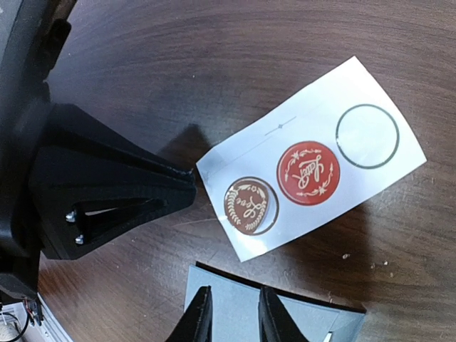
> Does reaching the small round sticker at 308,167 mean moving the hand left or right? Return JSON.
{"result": "right"}
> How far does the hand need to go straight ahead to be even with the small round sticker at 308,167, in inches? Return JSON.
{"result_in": 1.9}
